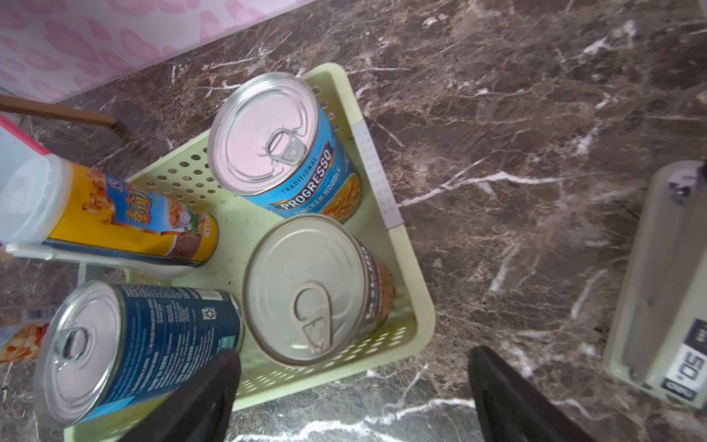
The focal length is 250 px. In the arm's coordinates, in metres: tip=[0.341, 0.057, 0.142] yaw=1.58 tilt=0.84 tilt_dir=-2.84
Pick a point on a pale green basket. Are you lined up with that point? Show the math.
Pale green basket: at (180, 177)
Where the gripper would land if lowered straight down: (378, 347)
Gap right in the image ≈ -0.212 m
Gap up in the image ≈ 0.140 m
Image right, in the arm's axes = (cos(yaw), sin(yaw)) = (cos(1.58), sin(1.58)) = (-0.009, 1.000)
Image up, in the arm's axes = (-sin(yaw), cos(yaw)) = (-1.000, -0.009)
Move = gap right × image right + gap up × image up = -0.212 × (-0.009, 1.000) + 0.140 × (-1.000, -0.009) = (-0.138, -0.213) m
New position = tip + move = (0.341, 0.057) + (-0.138, -0.213) = (0.203, -0.156) m
Length of the move = √((-0.138)² + (-0.213)²) = 0.254 m
Lined up (within 0.02 m)? 0.254 ≥ 0.02, so no
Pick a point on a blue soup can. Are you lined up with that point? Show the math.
Blue soup can: at (131, 338)
Where the gripper would land if lowered straight down: (378, 347)
Gap right in the image ≈ -0.162 m
Gap up in the image ≈ 0.000 m
Image right, in the arm's axes = (cos(yaw), sin(yaw)) = (cos(1.58), sin(1.58)) = (-0.009, 1.000)
Image up, in the arm's axes = (-sin(yaw), cos(yaw)) = (-1.000, -0.009)
Move = gap right × image right + gap up × image up = -0.162 × (-0.009, 1.000) + 0.000 × (-1.000, -0.009) = (0.001, -0.162) m
New position = tip + move = (0.341, 0.057) + (0.001, -0.162) = (0.342, -0.105) m
Length of the move = √(0.001² + (-0.162)²) = 0.162 m
Lined up (within 0.02 m)? 0.162 ≥ 0.02, so no
